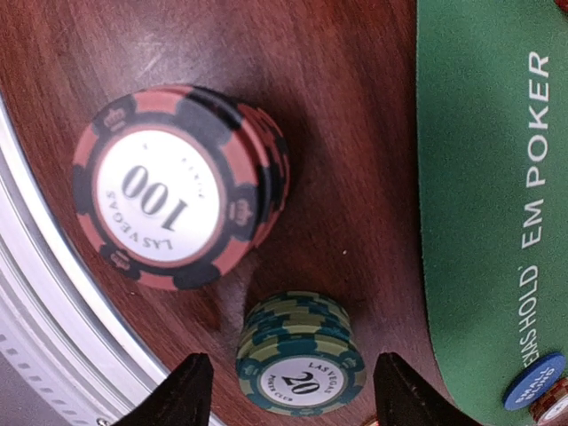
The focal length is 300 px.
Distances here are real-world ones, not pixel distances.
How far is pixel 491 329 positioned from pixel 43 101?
197 mm

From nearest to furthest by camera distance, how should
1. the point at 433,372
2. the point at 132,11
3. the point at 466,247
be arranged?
the point at 132,11 < the point at 466,247 < the point at 433,372

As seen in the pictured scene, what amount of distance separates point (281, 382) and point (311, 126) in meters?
0.075

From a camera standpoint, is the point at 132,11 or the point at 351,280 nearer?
the point at 132,11

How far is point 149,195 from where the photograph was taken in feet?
0.167

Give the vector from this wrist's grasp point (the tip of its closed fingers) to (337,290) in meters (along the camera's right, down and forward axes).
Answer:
(0.015, -0.028, 0.005)

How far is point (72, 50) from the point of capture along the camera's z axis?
0.070 m

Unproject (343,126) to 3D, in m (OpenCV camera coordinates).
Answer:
(0.015, -0.023, 0.080)

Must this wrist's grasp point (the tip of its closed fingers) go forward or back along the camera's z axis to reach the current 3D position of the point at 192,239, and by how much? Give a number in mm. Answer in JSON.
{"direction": "back", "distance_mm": 38}

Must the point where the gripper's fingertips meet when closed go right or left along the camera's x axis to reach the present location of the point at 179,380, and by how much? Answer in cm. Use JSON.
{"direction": "left", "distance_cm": 3.3}

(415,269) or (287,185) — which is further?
(415,269)

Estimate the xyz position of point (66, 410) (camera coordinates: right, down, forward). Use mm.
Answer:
(-148, 133, 131)

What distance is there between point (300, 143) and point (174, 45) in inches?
1.81

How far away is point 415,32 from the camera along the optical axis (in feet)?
0.229

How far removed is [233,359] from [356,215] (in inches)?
2.94

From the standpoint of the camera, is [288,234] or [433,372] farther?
[433,372]

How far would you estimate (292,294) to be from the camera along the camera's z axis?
0.095m

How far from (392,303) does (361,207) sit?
0.129 ft

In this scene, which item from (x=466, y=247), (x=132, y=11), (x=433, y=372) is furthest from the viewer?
(x=433, y=372)

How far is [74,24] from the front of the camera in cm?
6.7

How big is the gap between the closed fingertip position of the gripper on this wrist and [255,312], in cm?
2.5

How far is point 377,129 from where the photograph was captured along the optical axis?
80 millimetres

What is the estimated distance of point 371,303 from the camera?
99mm

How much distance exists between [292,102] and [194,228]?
4.4 cm

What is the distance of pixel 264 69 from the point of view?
7.5 centimetres

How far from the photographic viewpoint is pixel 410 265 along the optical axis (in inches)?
3.72

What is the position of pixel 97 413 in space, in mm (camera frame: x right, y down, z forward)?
(-116, 123, 128)
